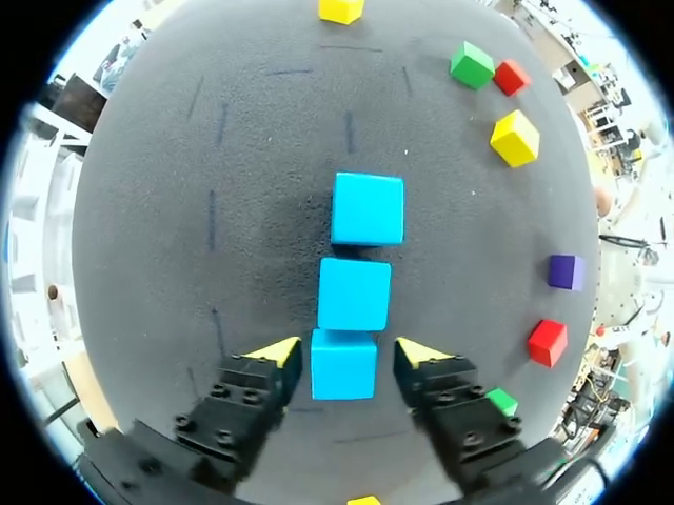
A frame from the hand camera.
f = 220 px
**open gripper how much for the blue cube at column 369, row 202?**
3 centimeters

